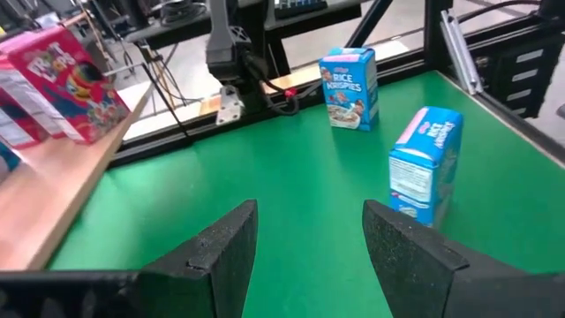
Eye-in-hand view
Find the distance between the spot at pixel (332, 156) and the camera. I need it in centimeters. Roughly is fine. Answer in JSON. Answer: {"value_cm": 44}
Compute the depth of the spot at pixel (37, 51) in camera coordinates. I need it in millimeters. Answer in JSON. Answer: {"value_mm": 314}
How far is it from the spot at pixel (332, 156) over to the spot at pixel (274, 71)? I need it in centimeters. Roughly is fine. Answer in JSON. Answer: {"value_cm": 63}
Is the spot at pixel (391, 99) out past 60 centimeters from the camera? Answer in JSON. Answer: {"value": false}
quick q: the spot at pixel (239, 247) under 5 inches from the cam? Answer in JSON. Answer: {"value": true}
